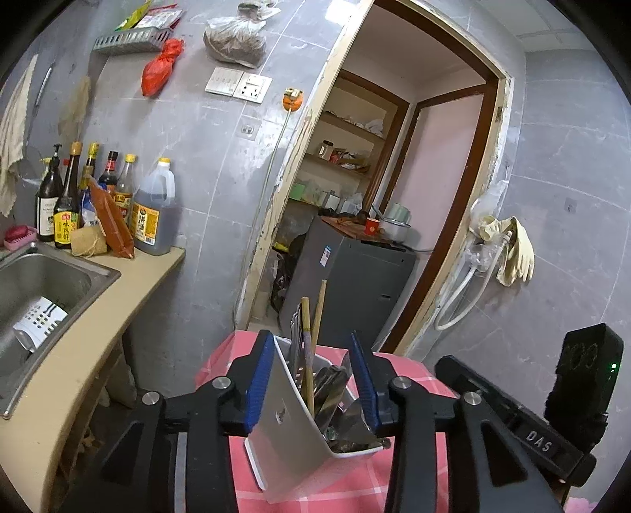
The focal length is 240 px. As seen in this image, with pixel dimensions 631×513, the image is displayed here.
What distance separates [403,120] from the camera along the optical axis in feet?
5.483

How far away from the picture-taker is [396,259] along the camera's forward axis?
124.6cm

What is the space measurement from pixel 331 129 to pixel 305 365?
2067mm

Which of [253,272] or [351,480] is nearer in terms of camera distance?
[351,480]

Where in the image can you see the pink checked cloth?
(343, 485)

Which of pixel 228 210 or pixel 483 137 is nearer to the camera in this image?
pixel 228 210

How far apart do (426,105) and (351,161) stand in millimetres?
831

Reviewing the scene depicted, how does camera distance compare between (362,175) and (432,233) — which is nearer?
(432,233)

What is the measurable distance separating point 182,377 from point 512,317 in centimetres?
130.5

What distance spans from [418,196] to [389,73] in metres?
1.222

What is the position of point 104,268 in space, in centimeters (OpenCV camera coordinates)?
(-46.3, -1.5, 39.6)

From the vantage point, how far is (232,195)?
0.622 m

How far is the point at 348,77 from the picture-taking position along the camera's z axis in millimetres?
1469

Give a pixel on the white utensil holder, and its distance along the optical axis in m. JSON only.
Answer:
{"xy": [284, 426], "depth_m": 0.163}

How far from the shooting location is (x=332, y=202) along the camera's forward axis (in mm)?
1906

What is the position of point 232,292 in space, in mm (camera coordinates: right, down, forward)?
(-250, 55, 738)

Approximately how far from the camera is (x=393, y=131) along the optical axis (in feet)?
5.622

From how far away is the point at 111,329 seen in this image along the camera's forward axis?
0.935 feet

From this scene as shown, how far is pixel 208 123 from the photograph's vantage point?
1.712 feet
